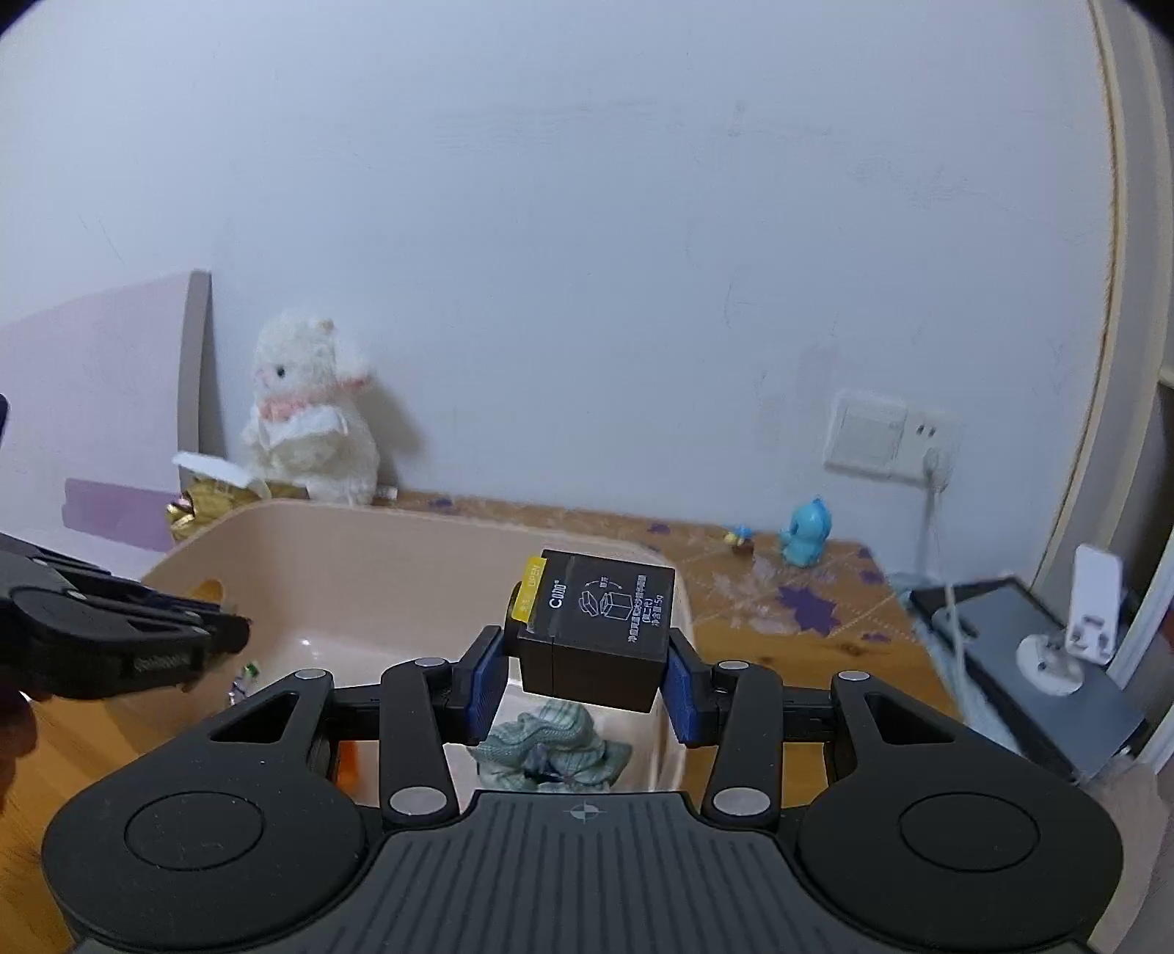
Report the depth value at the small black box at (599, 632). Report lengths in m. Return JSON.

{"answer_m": 0.127}

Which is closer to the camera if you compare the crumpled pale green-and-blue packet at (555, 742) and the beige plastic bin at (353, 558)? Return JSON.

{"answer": "crumpled pale green-and-blue packet"}

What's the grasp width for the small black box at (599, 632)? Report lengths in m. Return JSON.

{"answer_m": 0.039}

